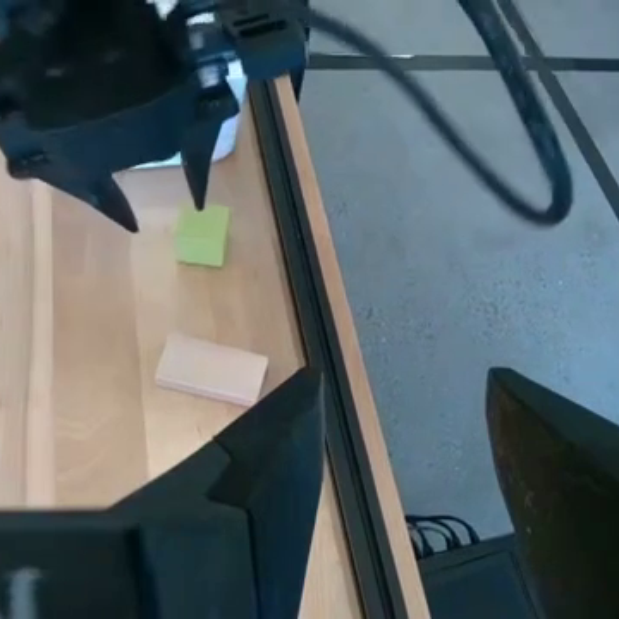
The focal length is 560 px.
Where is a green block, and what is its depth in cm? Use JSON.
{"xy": [200, 224], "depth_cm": 37.0}
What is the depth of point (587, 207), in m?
1.609
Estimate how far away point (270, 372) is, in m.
0.351
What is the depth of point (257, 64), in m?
0.256
